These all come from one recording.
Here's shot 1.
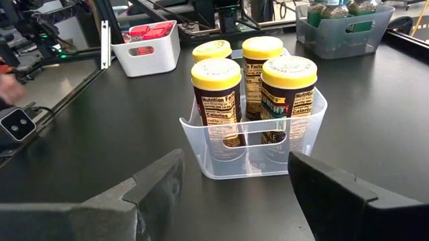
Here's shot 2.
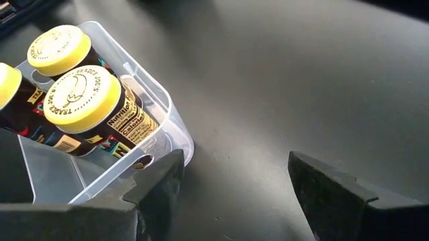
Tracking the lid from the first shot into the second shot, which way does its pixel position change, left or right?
Left
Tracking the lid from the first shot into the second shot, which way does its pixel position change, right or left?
Left
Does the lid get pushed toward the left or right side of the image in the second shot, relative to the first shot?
Left
